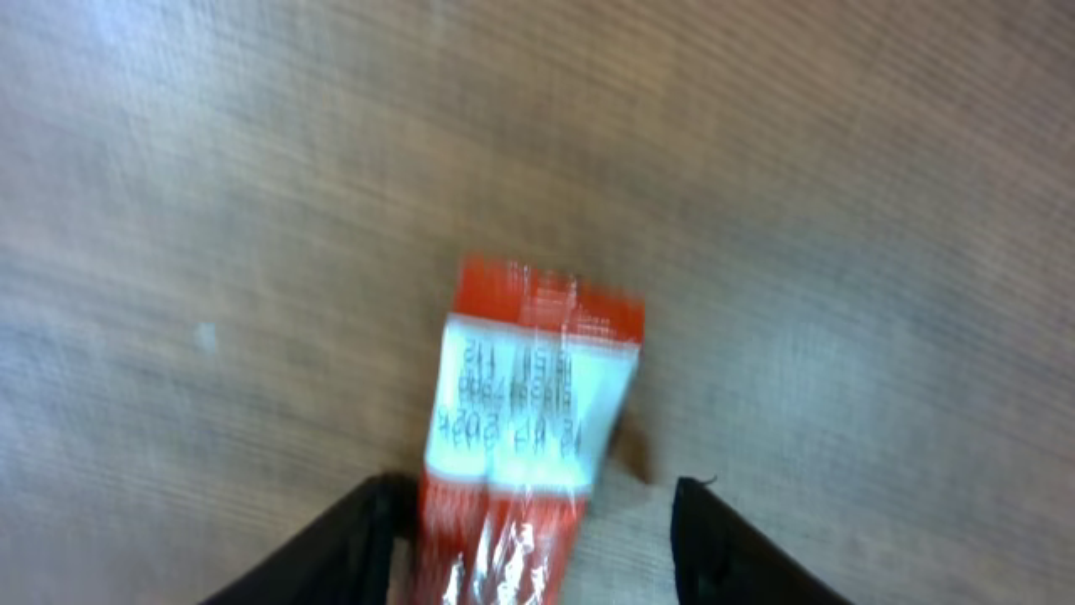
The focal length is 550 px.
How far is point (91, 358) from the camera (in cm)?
8.6
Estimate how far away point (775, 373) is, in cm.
10.0
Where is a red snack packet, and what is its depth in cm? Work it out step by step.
Location: (543, 336)
Edges: (431, 423), (596, 470)
Span in pixels = sqrt((596 - 431)^2 + (470 - 423)^2) = 172 px
Physical span ≈ 2.6 cm
Depth = focal length * physical span / span in pixels = 550 * 2.6 / 172 = 8.3 cm
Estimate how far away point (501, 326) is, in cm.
7.6
